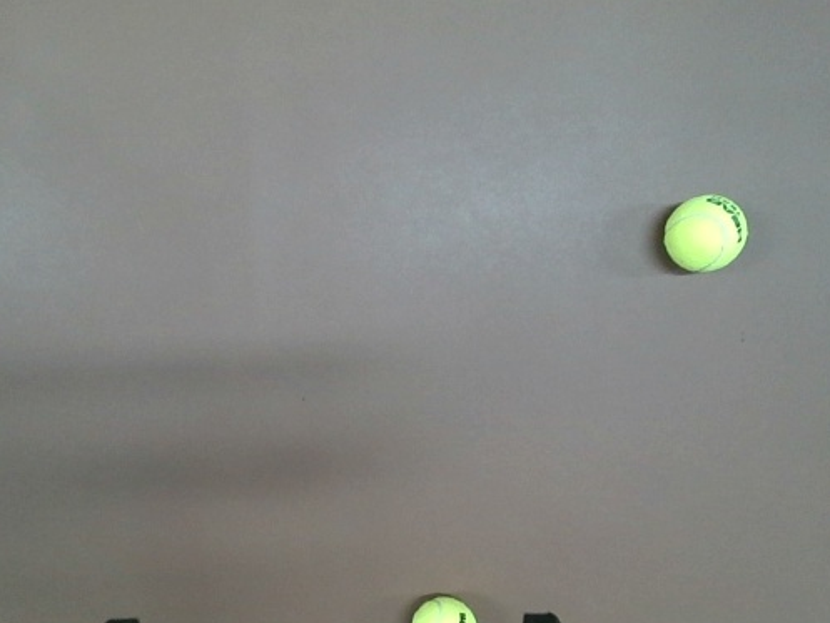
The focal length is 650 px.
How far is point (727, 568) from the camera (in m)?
0.668
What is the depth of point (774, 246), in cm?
60.2
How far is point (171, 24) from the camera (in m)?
0.578
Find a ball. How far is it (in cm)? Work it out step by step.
Location: (708, 224)
Opposite edges: (706, 196), (706, 271)
Size in the image = 271 − 196 = 75 px
Actual size ≈ 6.4 cm
Distance from the camera = focal length × actual size ÷ size in the image = 650 × 6.4 ÷ 75 = 55.5 cm
